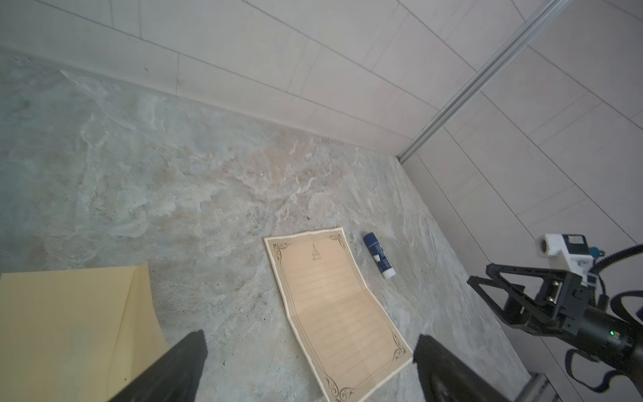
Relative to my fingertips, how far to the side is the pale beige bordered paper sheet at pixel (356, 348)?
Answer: Close to 7.6 centimeters right.
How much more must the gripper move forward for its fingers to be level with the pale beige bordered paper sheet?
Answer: 17.0 centimeters along the approach axis.
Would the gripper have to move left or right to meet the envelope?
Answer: I'd say left.
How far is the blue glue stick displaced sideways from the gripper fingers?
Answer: Approximately 14.1 centimeters right.
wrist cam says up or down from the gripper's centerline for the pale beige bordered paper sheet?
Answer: Go down.
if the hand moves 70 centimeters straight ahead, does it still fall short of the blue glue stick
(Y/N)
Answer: N
